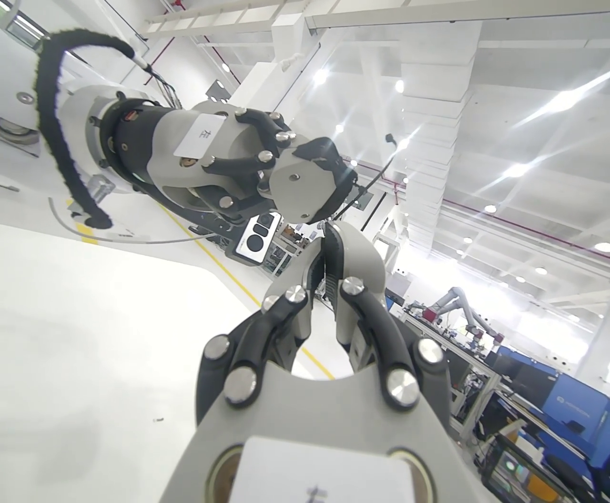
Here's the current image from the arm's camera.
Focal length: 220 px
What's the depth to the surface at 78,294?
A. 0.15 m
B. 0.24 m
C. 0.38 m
C. 0.38 m
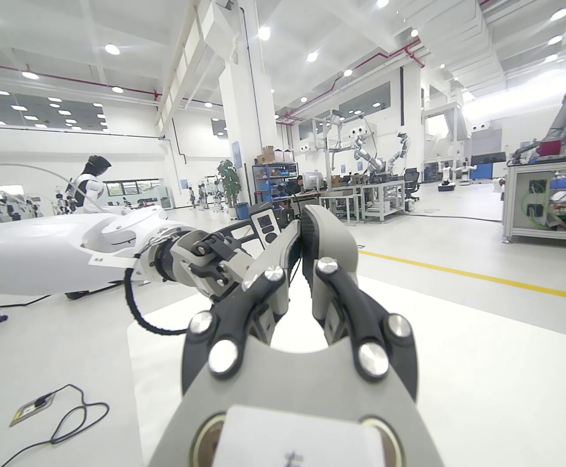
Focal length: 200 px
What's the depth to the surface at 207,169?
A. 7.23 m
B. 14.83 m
A. 7.23 m
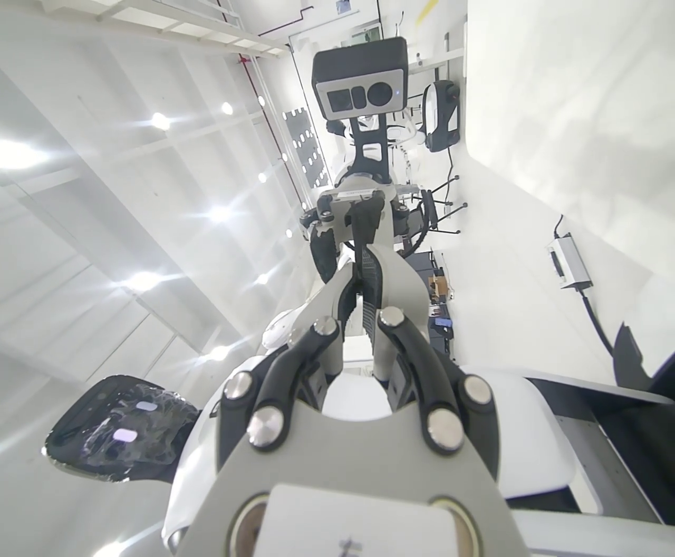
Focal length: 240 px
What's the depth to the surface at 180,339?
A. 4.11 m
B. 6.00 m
A. 4.11 m
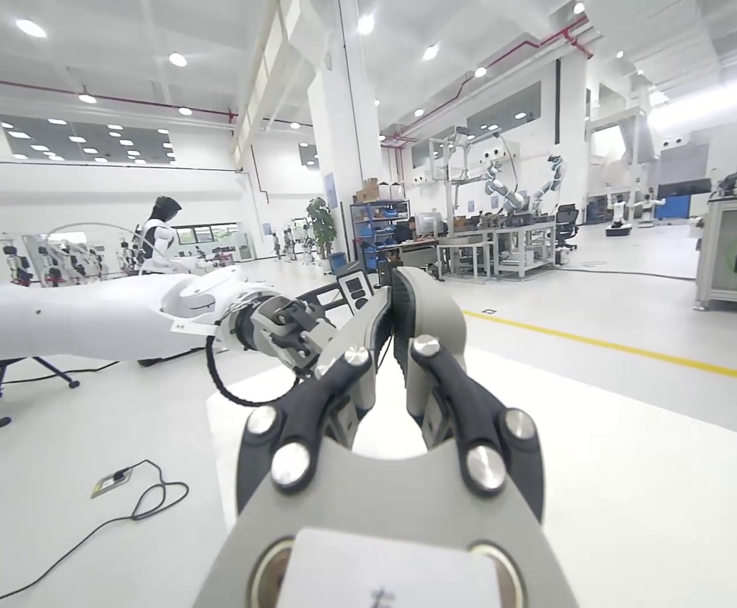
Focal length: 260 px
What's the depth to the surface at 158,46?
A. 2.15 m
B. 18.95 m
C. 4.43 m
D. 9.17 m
C. 4.43 m
